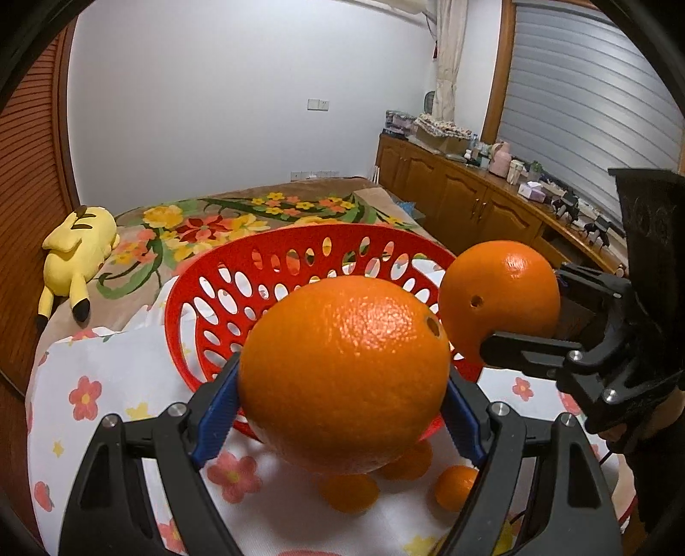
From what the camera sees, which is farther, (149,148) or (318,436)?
(149,148)

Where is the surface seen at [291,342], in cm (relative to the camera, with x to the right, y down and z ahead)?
(-1.5, 1.8, 7.7)

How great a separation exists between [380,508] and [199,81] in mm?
2048

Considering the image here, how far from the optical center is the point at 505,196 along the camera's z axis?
3.716 feet

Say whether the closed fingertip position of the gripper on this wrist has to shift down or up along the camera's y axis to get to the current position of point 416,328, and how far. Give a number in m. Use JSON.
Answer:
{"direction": "up", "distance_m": 0.021}

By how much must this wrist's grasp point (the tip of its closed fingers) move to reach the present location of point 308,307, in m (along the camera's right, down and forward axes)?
(-0.010, -0.027, -0.048)

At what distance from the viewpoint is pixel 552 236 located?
3.262 ft

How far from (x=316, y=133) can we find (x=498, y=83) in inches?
56.90

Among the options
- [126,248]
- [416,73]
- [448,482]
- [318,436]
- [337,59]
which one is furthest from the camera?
[416,73]

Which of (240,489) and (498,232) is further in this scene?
(498,232)

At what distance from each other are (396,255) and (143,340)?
0.976 feet

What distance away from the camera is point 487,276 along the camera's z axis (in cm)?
11.5

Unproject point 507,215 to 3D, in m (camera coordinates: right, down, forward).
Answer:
(0.875, -0.358, 1.147)

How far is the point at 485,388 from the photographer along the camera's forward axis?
24.4 centimetres

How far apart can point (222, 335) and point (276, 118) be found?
1.886 meters

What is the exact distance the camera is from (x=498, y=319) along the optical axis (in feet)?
0.357

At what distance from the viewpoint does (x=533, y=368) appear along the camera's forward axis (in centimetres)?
8.8

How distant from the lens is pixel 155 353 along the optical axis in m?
0.218

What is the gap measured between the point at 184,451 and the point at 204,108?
1960 mm

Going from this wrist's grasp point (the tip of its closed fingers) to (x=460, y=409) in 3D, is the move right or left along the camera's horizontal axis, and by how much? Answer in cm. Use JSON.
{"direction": "right", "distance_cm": 4.0}

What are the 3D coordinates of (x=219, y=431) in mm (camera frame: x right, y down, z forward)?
(-40, 48, 70)

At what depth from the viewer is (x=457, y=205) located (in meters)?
1.458

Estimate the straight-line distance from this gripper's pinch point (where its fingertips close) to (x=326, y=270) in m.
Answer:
0.170

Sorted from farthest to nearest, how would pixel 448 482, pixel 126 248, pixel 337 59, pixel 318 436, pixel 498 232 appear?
pixel 337 59
pixel 498 232
pixel 126 248
pixel 448 482
pixel 318 436

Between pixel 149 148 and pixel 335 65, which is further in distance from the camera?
pixel 335 65

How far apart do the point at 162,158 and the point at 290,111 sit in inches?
38.82

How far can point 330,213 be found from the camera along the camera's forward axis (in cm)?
111.5
